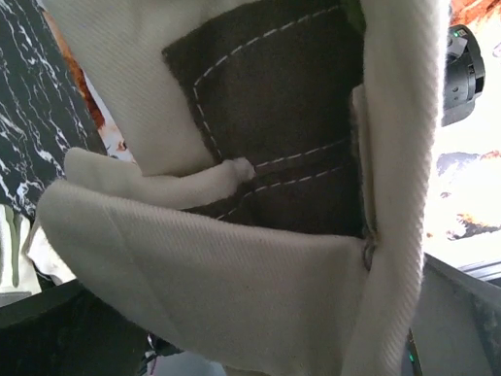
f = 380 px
How far left or right should I steer the arm to line up with the glove at (7,273)?
29.4 cm to the left
Compute the distance from the fingertips to the fabric at (286,306).
approx. 6.4 cm
